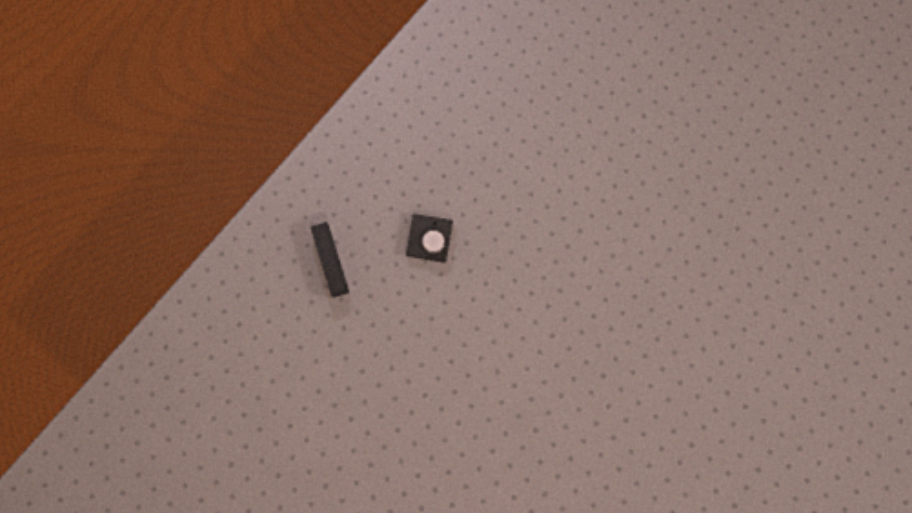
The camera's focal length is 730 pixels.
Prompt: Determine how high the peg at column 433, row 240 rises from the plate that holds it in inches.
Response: 0.6 inches

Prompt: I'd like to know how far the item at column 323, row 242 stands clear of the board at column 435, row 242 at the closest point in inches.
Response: 3.5 inches

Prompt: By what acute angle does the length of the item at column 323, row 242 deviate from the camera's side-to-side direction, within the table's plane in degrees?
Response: 71°

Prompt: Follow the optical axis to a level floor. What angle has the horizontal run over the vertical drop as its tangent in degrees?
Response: 12°

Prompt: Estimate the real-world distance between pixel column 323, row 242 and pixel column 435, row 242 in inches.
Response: 6.1 inches

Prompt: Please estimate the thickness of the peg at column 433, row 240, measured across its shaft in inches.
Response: 1.1 inches

